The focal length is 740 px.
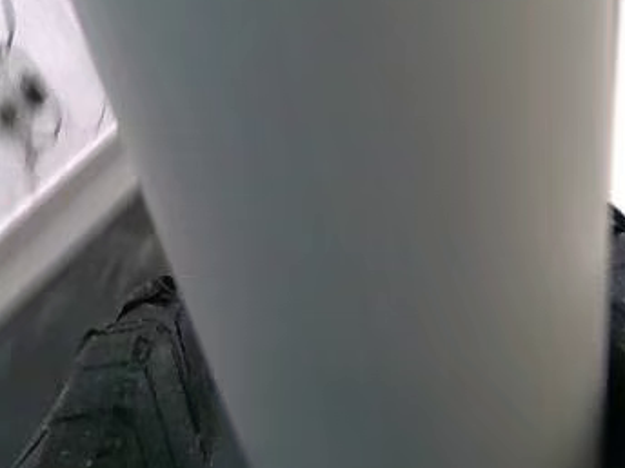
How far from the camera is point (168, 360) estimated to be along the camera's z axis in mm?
77

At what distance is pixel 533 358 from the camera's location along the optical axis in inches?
2.39

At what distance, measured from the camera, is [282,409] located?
6.4cm

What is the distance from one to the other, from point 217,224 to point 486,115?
22 millimetres

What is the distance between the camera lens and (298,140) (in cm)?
5.1

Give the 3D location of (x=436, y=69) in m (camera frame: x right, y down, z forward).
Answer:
(0.008, -0.011, 0.048)

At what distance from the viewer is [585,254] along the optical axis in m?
0.060

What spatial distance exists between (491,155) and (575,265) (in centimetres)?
1.4

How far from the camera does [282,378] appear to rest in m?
0.062

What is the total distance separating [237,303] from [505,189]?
0.075ft

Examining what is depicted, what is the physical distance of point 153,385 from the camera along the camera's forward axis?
74mm

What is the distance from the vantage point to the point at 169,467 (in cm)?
7.6

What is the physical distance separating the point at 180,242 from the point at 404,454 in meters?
0.026

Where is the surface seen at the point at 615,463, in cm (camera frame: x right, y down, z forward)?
(3.0, 2.2, 7.3)

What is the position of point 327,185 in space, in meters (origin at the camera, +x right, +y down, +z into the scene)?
(0.001, -0.004, 0.052)

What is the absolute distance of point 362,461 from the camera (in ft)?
0.214
